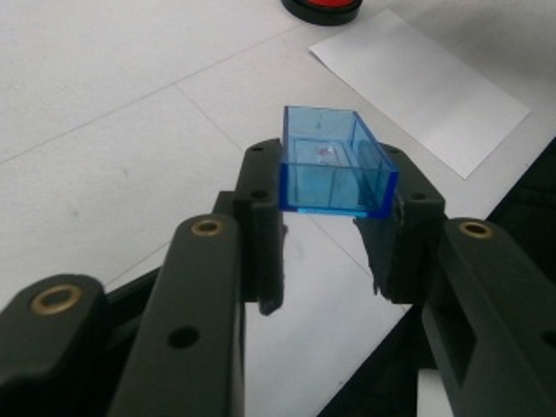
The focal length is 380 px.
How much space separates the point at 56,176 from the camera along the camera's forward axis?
0.205 metres

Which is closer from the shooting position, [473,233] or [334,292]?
[473,233]

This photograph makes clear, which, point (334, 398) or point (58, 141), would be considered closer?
point (334, 398)

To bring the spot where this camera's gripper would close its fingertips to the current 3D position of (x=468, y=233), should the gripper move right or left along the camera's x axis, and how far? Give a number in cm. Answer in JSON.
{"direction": "right", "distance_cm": 3.0}

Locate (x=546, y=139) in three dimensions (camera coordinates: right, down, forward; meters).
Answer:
(0.201, -0.052, 0.271)

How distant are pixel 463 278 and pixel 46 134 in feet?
0.752

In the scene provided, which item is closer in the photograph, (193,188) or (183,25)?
(193,188)

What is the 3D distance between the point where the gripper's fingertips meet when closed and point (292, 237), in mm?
99

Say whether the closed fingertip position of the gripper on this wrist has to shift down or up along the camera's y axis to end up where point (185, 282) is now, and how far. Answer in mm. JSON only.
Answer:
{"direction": "down", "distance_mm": 17}

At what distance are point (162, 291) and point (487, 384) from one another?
5.5 cm

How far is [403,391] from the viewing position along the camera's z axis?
17.5 cm

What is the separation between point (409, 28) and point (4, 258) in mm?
329

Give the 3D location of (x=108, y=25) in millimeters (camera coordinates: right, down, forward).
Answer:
(-119, -130, 271)

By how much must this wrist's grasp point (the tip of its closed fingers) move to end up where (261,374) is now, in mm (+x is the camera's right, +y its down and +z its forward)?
(-17, 79, 61)

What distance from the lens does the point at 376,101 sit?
266 mm

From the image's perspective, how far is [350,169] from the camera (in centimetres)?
8.9

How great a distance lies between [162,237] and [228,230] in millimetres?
127

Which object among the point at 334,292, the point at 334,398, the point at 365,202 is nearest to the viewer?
the point at 365,202

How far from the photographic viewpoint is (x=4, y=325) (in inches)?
2.21

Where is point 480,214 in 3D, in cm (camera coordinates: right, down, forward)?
(12.6, 0.4, 22.8)

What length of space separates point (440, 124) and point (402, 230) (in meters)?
0.208

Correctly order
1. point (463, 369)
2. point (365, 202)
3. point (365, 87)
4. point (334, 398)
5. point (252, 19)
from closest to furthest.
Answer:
point (463, 369) → point (365, 202) → point (334, 398) → point (365, 87) → point (252, 19)

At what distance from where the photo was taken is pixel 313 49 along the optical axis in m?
0.285

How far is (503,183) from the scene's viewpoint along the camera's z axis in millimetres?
244

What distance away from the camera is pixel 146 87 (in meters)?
0.246

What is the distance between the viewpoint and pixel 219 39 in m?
0.279

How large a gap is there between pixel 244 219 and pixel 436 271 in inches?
1.76
